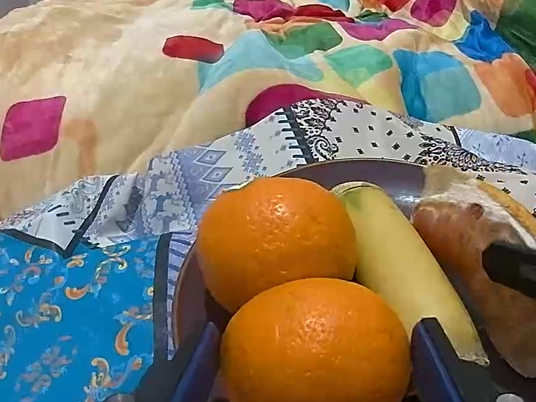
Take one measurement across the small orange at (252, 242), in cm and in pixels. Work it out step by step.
Real size ≈ 6.1 cm
Opposite edges: (198, 258), (348, 216)
Size in the image = √((348 - 198)² + (258 - 216)²) = 156 px
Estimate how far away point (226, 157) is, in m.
0.347
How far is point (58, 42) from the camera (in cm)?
44.4
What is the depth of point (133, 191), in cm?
32.9
